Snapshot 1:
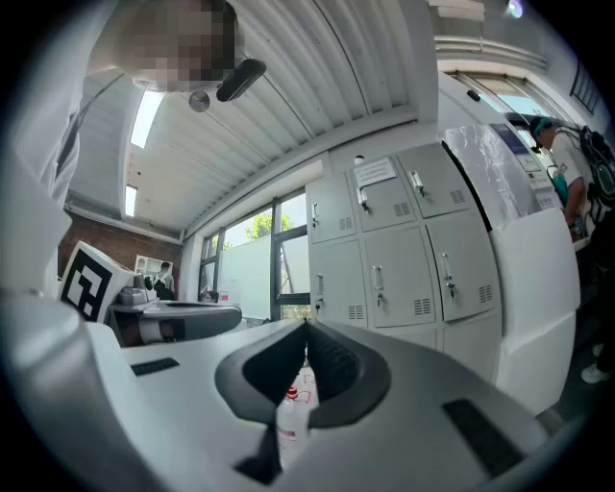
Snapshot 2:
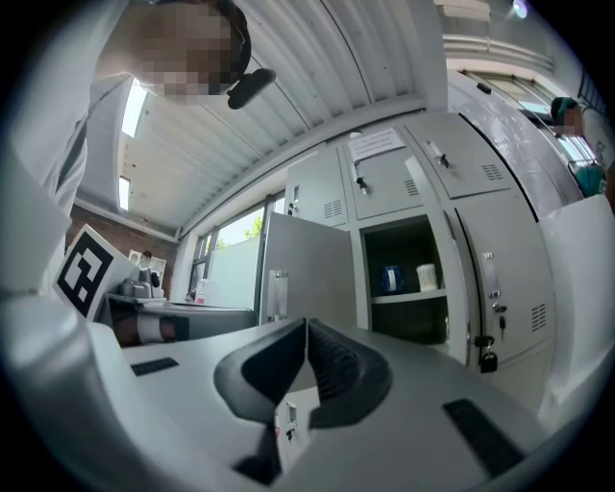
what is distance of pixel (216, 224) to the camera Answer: It's 2.71 metres away.
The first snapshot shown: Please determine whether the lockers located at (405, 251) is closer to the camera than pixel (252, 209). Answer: Yes.
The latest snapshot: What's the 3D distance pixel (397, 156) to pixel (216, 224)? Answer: About 3.20 metres apart.
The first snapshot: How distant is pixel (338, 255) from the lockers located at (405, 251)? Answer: About 0.31 metres.
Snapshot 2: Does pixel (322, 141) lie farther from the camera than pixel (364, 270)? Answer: Yes.
